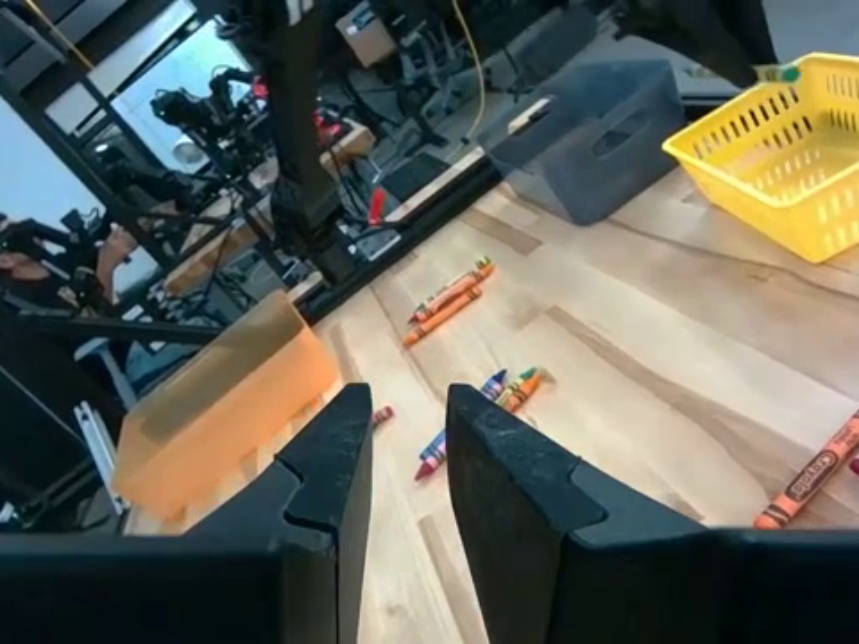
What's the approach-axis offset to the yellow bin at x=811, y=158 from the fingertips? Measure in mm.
About 320 mm.
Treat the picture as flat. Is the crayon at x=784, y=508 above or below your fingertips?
Below.
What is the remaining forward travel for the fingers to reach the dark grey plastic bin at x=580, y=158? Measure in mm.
About 410 mm.
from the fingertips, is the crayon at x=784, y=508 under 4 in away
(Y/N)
N.
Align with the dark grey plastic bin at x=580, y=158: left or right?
Right.
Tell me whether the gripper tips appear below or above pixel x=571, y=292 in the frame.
Below.
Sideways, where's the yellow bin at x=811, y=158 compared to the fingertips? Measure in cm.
Right: 29.6 cm.
